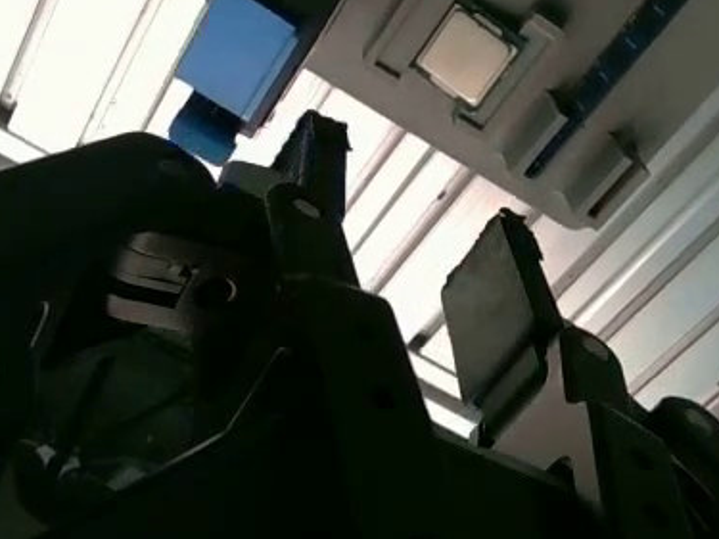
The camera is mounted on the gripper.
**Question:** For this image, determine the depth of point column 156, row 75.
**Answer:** Point column 156, row 75 sits 342 mm from the camera.

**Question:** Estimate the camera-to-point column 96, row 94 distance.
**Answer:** The camera sees point column 96, row 94 at a depth of 348 mm.

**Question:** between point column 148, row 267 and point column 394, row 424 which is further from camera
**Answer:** Of point column 148, row 267 and point column 394, row 424, the more distant from the viewpoint is point column 148, row 267.

